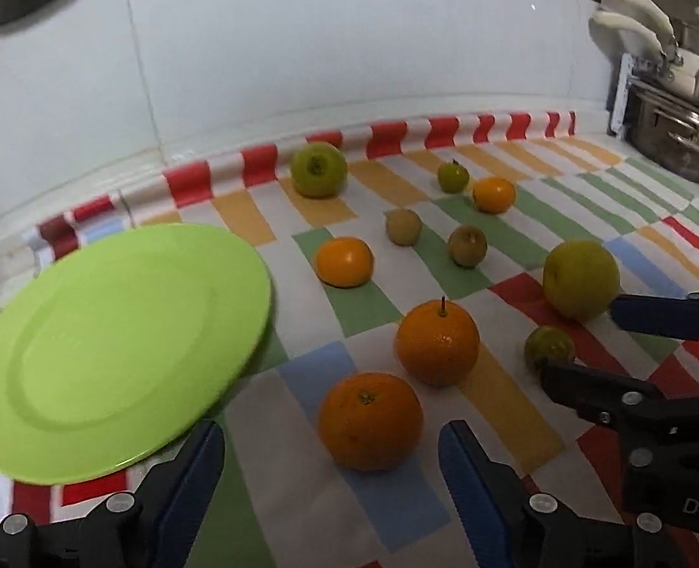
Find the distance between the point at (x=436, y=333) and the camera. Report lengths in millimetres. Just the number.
170
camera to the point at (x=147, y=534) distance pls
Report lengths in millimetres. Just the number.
60
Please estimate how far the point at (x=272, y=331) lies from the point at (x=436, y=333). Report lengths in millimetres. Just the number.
94
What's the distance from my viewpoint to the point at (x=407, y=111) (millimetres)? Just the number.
414
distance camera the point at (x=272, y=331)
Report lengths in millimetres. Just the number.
216
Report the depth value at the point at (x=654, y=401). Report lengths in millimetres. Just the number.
90
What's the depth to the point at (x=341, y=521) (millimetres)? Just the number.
133
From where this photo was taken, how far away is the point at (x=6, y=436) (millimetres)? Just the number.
134
